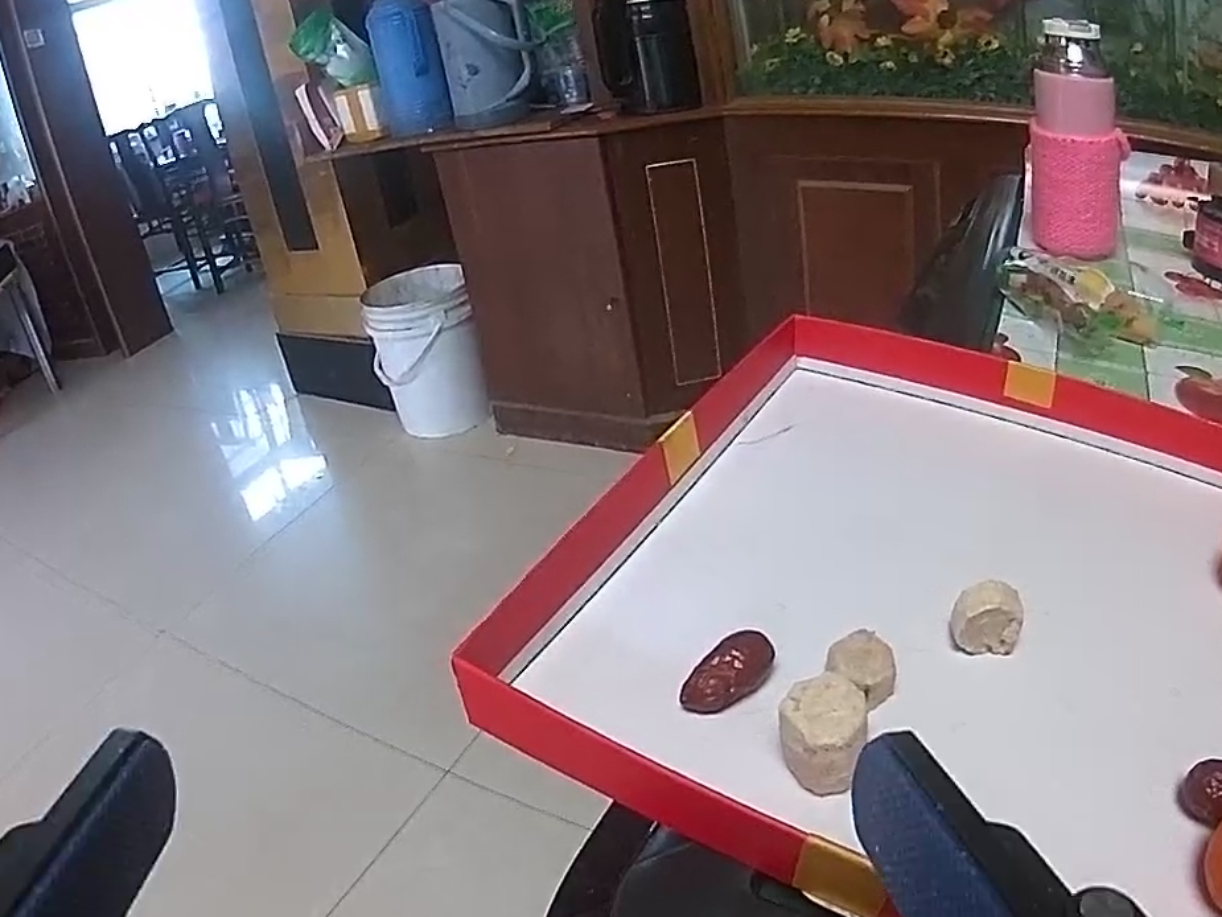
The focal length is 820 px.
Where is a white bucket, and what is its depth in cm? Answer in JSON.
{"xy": [423, 330], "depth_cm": 189.2}
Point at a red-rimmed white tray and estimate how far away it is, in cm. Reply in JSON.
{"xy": [855, 473], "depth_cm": 31.2}
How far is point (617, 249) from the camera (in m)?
1.518
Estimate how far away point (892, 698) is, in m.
0.221
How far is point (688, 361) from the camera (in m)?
1.672
